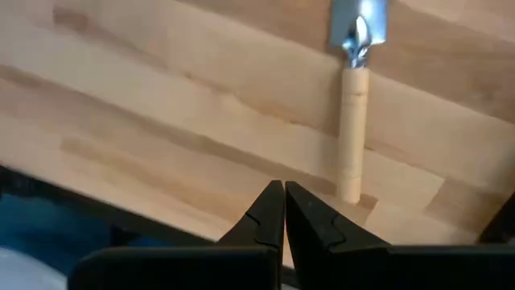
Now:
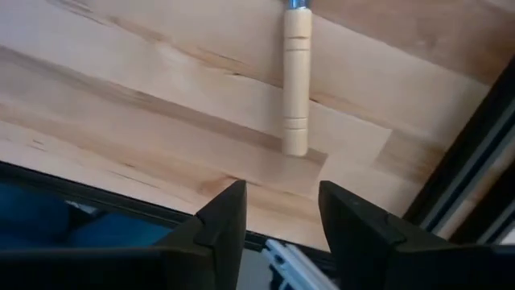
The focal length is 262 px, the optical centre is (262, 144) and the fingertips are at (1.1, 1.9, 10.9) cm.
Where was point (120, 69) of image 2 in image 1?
[190, 116]
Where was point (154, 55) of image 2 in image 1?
[219, 105]
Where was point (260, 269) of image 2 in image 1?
out of view
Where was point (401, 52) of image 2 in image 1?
[454, 105]
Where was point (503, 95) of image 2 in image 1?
out of view
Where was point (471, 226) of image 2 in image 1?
out of view
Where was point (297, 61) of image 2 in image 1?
[353, 114]
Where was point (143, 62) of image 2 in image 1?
[209, 111]
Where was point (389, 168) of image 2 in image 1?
[441, 216]
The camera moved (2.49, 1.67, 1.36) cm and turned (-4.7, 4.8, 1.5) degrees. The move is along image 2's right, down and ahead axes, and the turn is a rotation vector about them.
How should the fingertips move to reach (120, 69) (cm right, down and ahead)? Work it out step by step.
Match in image 1: (190, 116)
Lens distortion: small
With the camera's turn undone = (190, 116) rotated by (4.7, -4.8, -1.5) degrees = (164, 95)
Parallax in x = 164 - 120 = 44 px
Pixels from centre = 164 - 262 = -98 px
Depth = (focal length * move right - pixels from centre * move ahead) / parallax = (262 * 2.49 - (-98) * 1.36) / 44 = (652.38 - (-133.28)) / 44 = 785.66 / 44 = 17.9 cm
Right of the camera ≈ -9.9 cm
Down from the camera ≈ -5.2 cm
From the fingertips = (right, down, depth) - fingertips = (-9.9, -5.2, 17.9) - (1.1, 1.9, 10.9) = (-11.0, -7.1, 7.0) cm
Between the fingers? no
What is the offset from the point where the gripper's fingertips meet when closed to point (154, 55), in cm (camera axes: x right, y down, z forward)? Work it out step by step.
Match in image 1: (219, 105)
Lens distortion: small
With the camera's turn undone = (219, 105) rotated by (4.7, -4.8, -1.5) degrees = (194, 83)
Parallax in x = 194 - 154 = 40 px
Pixels from centre = 194 - 262 = -68 px
Depth = (focal length * move right - pixels from centre * move ahead) / parallax = (262 * 2.49 - (-68) * 1.36) / 40 = (652.38 - (-92.48)) / 40 = 744.86 / 40 = 18.6 cm
Right of the camera ≈ -7.8 cm
Down from the camera ≈ -6.4 cm
From the fingertips = (right, down, depth) - fingertips = (-7.8, -6.4, 18.6) - (1.1, 1.9, 10.9) = (-8.9, -8.3, 7.7) cm
Between the fingers? no
